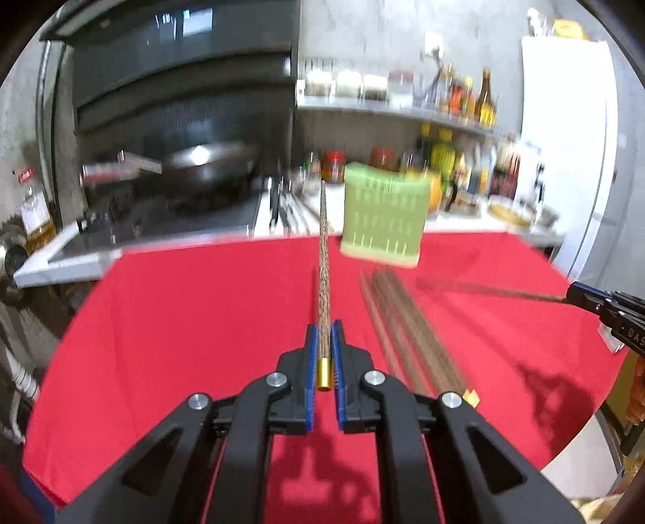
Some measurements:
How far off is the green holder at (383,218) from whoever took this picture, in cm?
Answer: 37.6 cm
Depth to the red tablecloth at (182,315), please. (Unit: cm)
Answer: 29.0 cm
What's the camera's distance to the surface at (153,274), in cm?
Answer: 36.0 cm
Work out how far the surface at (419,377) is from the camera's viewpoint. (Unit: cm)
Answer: 22.3 cm
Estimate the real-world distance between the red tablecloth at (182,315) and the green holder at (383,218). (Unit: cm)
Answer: 32.8 cm
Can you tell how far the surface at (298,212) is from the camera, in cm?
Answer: 59.8 cm
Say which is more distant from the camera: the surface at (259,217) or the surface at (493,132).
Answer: the surface at (493,132)
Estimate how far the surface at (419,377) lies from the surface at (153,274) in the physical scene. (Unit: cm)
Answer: 42.7 cm
